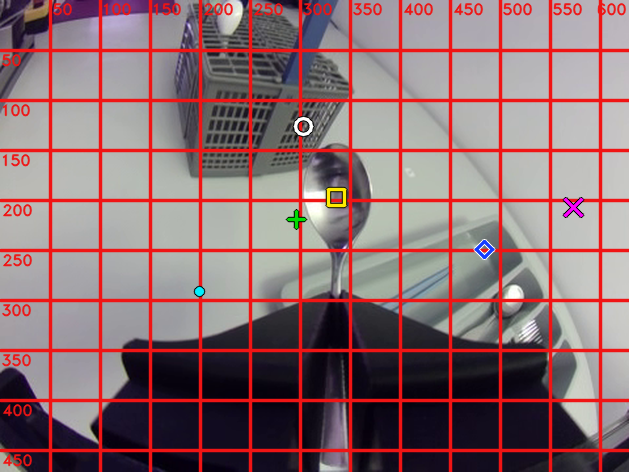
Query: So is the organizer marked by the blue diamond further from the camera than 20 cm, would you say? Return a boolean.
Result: true
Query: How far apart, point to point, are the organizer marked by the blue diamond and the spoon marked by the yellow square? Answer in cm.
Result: approx. 39.4 cm
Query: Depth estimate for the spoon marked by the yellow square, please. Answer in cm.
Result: approx. 10.9 cm
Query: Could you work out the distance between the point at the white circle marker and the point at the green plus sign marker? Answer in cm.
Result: approx. 9.6 cm
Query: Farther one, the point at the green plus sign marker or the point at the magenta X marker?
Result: the point at the magenta X marker
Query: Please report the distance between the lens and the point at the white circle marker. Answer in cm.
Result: approx. 28.0 cm
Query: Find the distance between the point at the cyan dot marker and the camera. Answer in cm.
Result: approx. 22.8 cm
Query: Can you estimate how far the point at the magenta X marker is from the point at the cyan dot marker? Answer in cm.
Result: approx. 66.2 cm
